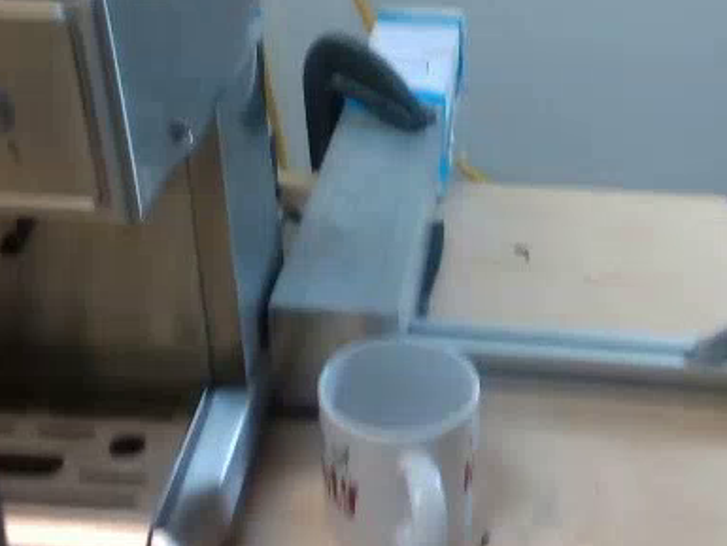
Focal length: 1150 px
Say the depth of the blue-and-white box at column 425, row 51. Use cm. About 99.0 cm.
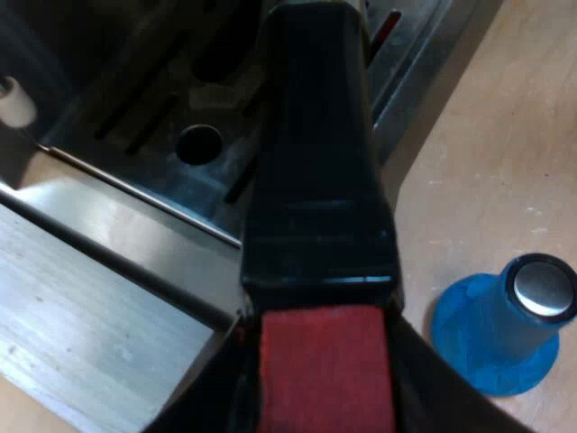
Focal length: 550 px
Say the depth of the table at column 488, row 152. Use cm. About 27.2 cm.
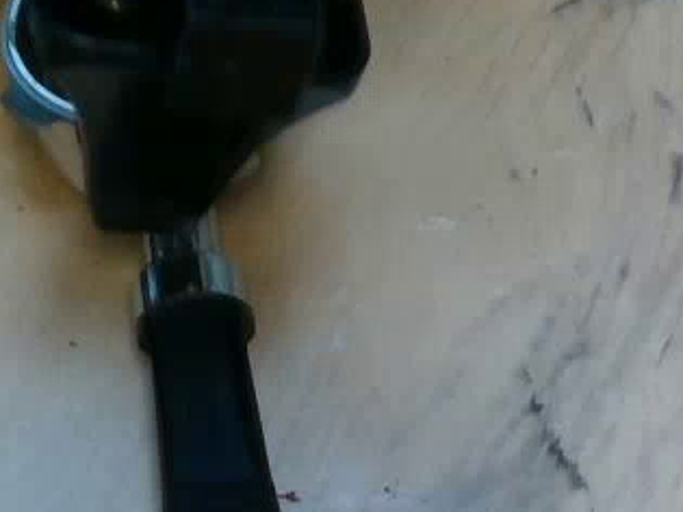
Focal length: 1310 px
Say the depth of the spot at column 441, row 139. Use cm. About 33.0 cm.
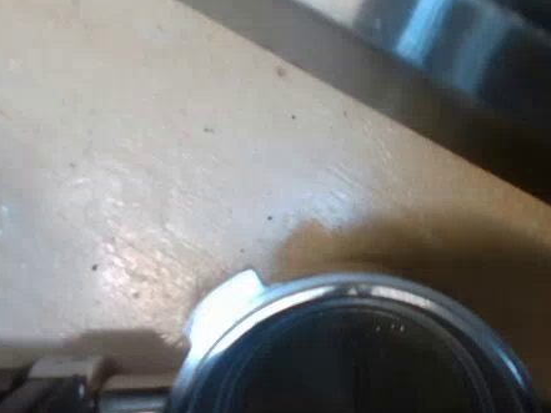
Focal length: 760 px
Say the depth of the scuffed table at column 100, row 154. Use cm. About 15.7 cm.
